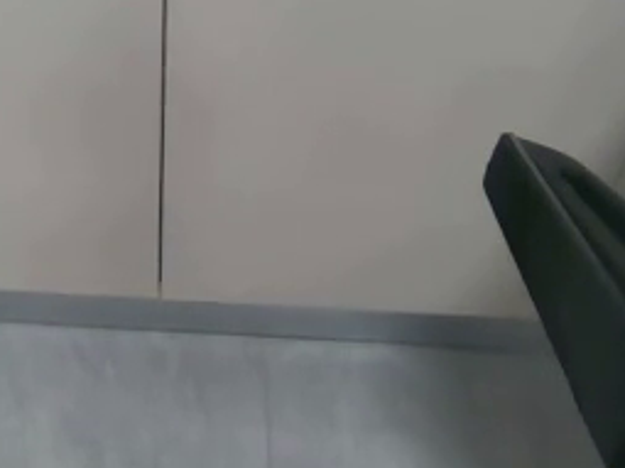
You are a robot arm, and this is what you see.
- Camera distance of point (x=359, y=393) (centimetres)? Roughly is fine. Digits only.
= 98
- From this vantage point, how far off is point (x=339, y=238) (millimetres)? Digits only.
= 841
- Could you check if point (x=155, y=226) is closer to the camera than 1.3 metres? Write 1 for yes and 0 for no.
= 1
